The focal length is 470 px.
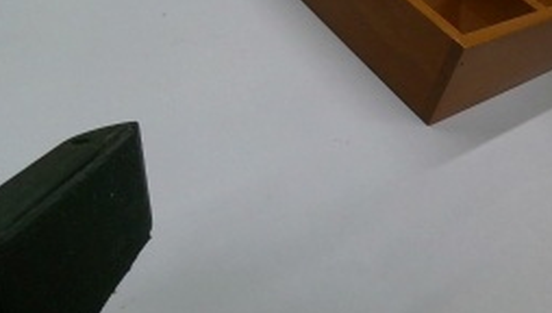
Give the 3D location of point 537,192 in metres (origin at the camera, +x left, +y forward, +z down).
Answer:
(-0.123, 0.207, 0.017)

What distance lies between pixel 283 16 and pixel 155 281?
0.564 feet

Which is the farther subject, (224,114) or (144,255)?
(224,114)

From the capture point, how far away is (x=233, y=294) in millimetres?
169

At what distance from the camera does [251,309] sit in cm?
16.6

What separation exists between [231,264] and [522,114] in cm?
17.4

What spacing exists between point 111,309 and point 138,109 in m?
0.09

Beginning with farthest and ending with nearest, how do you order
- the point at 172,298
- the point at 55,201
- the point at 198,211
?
1. the point at 198,211
2. the point at 172,298
3. the point at 55,201

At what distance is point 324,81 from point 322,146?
4.5 centimetres

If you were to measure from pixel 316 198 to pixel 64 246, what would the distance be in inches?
5.24

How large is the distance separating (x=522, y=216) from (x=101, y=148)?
0.596 ft

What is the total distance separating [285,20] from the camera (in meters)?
0.28

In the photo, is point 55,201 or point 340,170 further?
point 340,170

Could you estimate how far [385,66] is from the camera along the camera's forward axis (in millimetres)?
242

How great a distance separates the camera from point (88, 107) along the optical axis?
0.22m

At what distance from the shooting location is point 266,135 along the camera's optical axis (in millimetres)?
217

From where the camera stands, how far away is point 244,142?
21.3cm

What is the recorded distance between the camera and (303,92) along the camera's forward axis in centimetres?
23.7

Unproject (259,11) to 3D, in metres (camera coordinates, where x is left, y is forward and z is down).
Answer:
(0.009, 0.279, -0.085)

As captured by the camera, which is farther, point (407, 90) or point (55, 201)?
point (407, 90)

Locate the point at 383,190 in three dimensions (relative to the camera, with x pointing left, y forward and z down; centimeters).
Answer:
(-4.7, 20.2, 1.5)

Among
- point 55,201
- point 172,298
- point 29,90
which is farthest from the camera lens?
point 29,90

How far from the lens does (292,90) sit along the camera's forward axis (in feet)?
0.78
